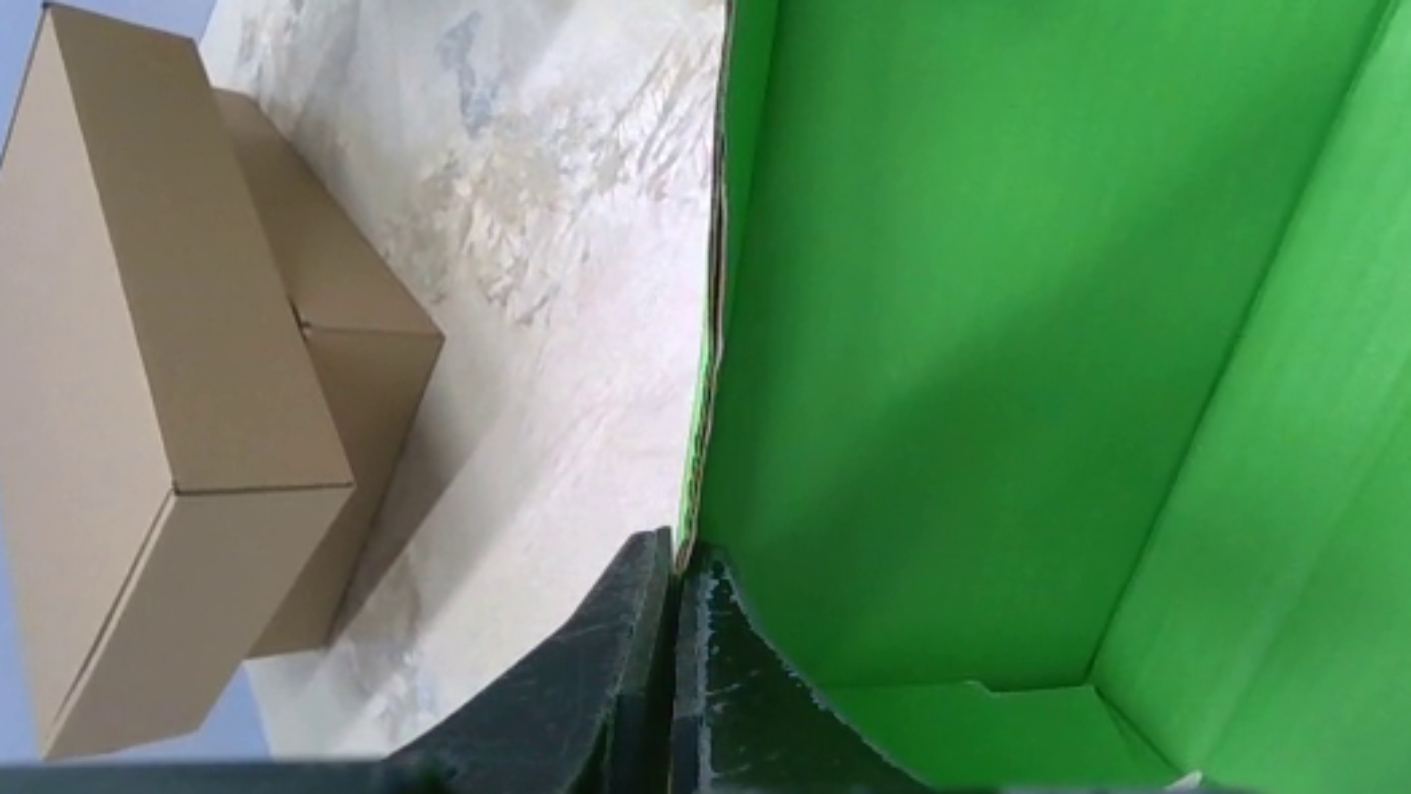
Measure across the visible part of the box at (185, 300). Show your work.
True size ~ 27.8 cm
Edges: (141, 29), (243, 657)
Apparent size = sqrt((243 - 141)**2 + (657 - 29)**2) = 636 px
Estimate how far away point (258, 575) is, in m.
0.380
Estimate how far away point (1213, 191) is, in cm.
15.6
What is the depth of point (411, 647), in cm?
45.8
